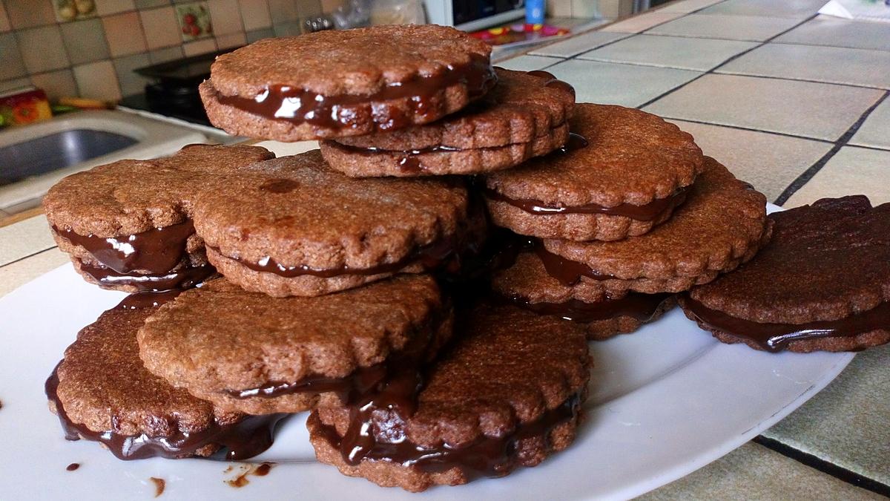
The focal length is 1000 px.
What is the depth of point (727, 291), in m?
0.257
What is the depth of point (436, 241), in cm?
23.9
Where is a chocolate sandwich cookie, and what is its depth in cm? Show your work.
Position in the image: (293, 341)
Edges: (141, 355), (450, 328)
Apparent size = sqrt((450 - 141)^2 + (355 - 328)^2) = 310 px
Physical size ≈ 6.9 cm
Distance from the camera = focal length * physical size / apparent size = 1000 * 6.9 / 310 = 22.3 cm
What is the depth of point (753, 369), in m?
0.244
